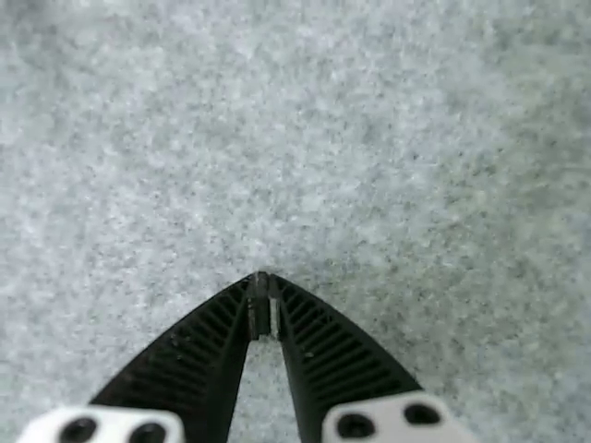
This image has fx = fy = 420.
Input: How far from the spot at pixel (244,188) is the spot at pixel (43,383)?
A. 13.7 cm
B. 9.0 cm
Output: B
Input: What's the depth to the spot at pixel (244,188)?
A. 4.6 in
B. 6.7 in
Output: A
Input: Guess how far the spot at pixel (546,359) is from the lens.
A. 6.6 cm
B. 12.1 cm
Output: B
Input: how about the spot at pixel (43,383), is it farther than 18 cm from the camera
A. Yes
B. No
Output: B
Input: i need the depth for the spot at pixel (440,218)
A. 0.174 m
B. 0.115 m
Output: B
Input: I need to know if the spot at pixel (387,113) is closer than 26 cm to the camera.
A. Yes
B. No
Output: A
